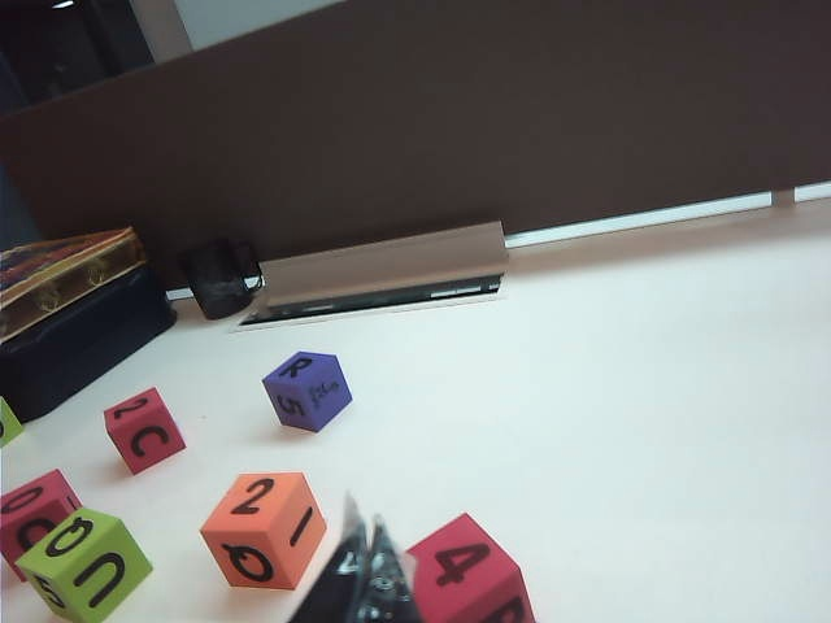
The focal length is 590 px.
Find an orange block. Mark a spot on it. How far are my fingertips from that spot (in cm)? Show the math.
Where the fingertips would meet: at (367, 539), depth ≈ 9.6 cm
Orange block: at (264, 527), depth ≈ 35.8 cm
Ahead = object depth − fingertip depth = 35.8 − 9.6 = 26.2 cm
Right of the fingertips ≈ -8.7 cm
Down from the fingertips ≈ 9.5 cm
Straight-line distance = √(ahead² + right² + down²) = √(26.2² + (-8.7)² + 9.5²) = 29.2 cm
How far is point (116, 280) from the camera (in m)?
0.849
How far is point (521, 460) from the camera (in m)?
0.423
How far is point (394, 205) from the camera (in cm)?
81.1
